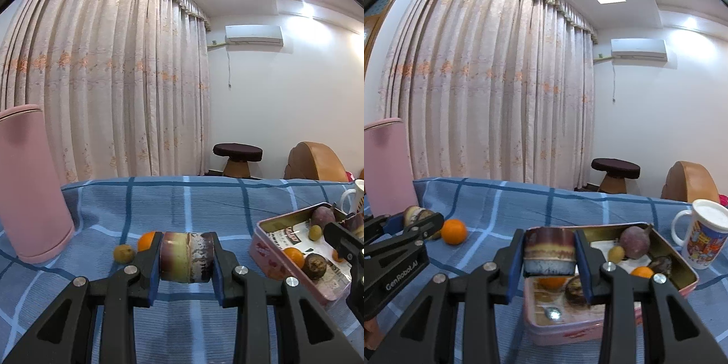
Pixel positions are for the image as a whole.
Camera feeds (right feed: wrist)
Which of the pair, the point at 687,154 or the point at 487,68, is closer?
the point at 487,68

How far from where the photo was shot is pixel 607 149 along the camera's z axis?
243.4 cm

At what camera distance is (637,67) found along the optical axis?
5.831 feet

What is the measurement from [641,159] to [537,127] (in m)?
1.550

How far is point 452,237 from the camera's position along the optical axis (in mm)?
236

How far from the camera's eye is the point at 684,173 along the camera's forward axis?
94.7cm

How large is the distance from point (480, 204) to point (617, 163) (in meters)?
1.919

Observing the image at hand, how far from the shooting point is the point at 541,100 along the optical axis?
153.7cm

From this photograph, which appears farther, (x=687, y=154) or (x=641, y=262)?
(x=687, y=154)

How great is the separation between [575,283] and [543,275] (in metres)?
0.099

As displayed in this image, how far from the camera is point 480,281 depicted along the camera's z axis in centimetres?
6.5

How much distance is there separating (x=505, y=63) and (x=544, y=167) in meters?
1.108

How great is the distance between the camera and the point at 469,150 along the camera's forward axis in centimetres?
115.6

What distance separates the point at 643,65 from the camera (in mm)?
1702

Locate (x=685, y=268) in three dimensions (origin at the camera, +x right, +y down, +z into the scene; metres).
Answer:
(0.179, 0.107, 0.144)

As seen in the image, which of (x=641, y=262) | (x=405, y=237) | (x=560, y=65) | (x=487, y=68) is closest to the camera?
(x=405, y=237)

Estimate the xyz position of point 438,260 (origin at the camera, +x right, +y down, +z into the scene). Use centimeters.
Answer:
(-16.3, 11.5, 20.3)
